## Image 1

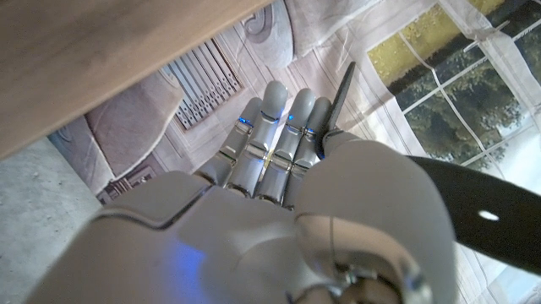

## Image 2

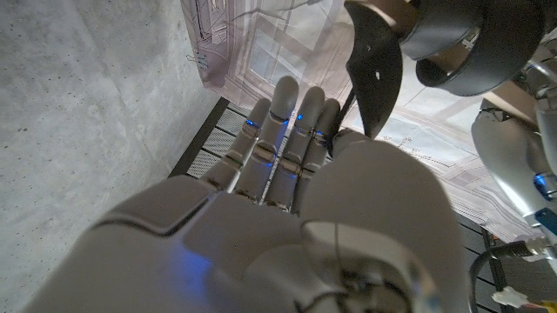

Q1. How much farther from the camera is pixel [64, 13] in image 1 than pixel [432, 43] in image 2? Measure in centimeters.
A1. 6.0 centimetres.

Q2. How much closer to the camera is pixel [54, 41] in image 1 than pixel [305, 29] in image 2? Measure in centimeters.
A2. 27.4 centimetres.

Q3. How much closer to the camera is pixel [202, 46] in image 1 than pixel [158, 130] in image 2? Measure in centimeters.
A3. 56.3 centimetres.

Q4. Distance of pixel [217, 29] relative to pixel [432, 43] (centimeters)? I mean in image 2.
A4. 63.0 centimetres.

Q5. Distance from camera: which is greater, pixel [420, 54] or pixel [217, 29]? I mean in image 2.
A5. Pixel [217, 29].

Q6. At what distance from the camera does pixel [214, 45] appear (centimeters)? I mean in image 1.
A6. 35.1 centimetres.

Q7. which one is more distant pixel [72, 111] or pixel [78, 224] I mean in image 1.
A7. Pixel [78, 224].

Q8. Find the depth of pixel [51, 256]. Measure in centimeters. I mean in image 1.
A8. 33.6 centimetres.

